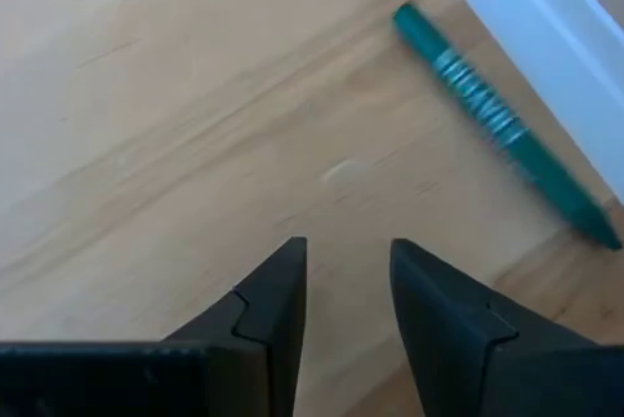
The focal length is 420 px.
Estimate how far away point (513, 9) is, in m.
0.12
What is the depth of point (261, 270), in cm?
8.4
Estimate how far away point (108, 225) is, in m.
0.12
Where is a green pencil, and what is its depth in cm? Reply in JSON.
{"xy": [486, 107], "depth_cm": 11.7}
